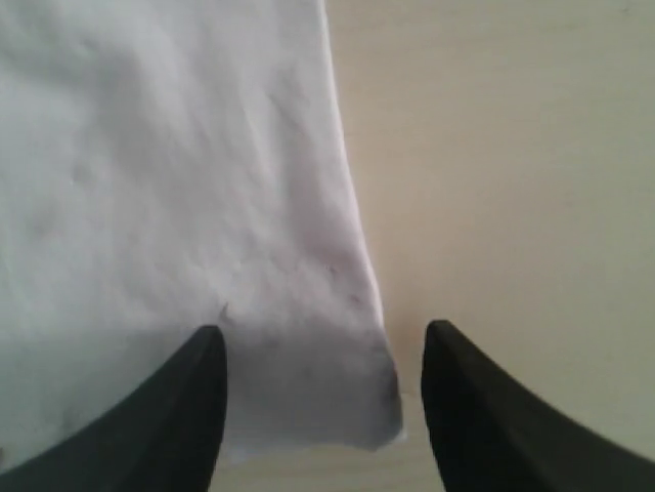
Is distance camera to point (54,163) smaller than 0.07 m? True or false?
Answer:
false
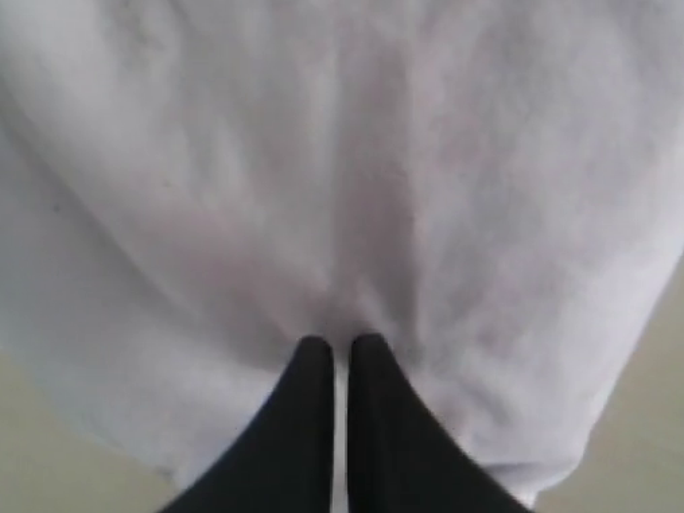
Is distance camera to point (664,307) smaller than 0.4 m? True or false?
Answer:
true
